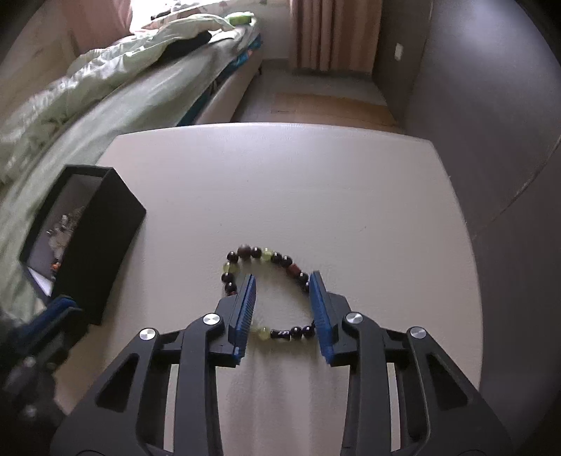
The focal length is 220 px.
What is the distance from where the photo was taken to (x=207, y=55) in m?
0.502

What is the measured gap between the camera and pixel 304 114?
3.268 feet

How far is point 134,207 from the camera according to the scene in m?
0.153

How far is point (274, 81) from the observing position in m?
1.229

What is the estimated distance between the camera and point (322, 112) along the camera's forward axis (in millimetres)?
1008

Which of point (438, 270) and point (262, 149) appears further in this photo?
point (262, 149)

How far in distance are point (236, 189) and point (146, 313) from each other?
0.125 metres

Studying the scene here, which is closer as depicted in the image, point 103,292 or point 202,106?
point 103,292

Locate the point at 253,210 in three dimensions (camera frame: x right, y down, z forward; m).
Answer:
(-0.021, -0.011, 0.167)

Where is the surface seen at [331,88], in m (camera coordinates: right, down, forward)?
(0.326, -0.880, 1.165)

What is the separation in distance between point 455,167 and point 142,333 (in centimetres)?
81.3

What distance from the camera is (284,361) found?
112 millimetres

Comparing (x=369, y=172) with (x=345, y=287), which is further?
(x=369, y=172)

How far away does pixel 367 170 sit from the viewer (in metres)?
0.183

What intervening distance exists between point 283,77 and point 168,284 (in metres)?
1.559

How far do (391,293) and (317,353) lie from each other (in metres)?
0.063

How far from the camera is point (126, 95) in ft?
1.150

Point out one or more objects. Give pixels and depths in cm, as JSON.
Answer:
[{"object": "smooth pale table", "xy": [281, 182], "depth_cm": 17.9}]
